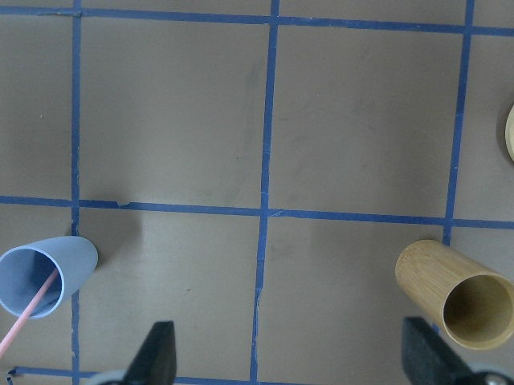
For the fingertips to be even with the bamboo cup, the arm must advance 26.7 centimeters.
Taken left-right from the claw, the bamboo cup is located 23.4 centimeters to the right.
